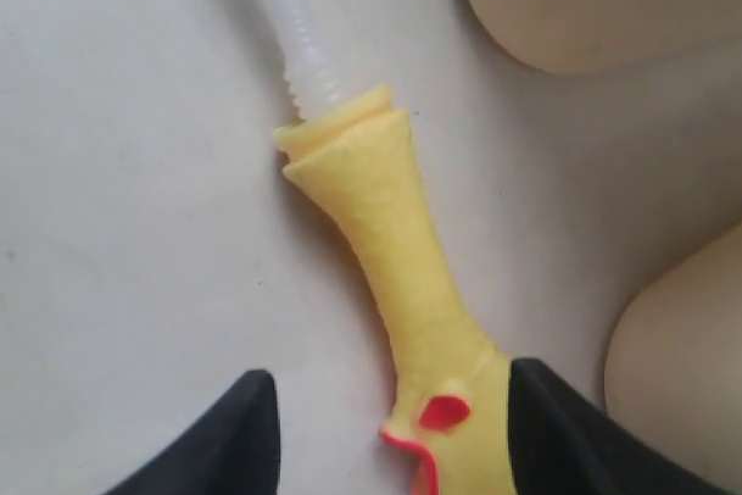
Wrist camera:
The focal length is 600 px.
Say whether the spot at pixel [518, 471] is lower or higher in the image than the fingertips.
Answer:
Lower
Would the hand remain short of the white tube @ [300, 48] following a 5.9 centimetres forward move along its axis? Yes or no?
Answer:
Yes
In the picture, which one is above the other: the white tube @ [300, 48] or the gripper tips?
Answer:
The white tube @ [300, 48]
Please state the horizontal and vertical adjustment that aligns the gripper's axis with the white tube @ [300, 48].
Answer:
Left by 2.5 centimetres and up by 6.7 centimetres
